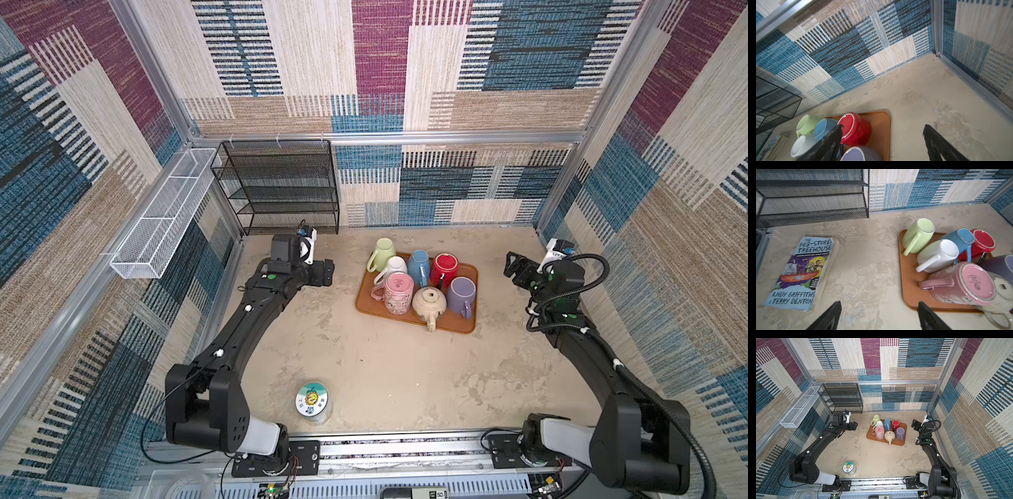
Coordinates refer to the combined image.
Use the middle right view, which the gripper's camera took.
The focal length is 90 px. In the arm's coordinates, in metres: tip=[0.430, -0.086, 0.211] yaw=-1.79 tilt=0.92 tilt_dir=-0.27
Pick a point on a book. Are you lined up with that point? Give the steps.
Book: pixel (800, 273)
Going straight down, the gripper lands at: (873, 295)
Offset right in the image ≈ -0.209 m
Offset up in the image ≈ 0.055 m
Image right, in the arm's axes = (cos(yaw), sin(yaw)) = (cos(-1.79), sin(-1.79)) = (-0.217, -0.976)
Image up, in the arm's axes = (-sin(yaw), cos(yaw)) = (0.976, -0.217)
Move = offset right × image right + offset up × image up = -0.209 × (-0.217, -0.976) + 0.055 × (0.976, -0.217) = (0.099, 0.192) m
New position = tip + move = (0.430, -0.086) + (0.099, 0.192) = (0.529, 0.106) m
Distance to move = √(0.099² + 0.192²) = 0.216 m
Lined up (within 0.02 m)? 0.216 ≥ 0.02, so no
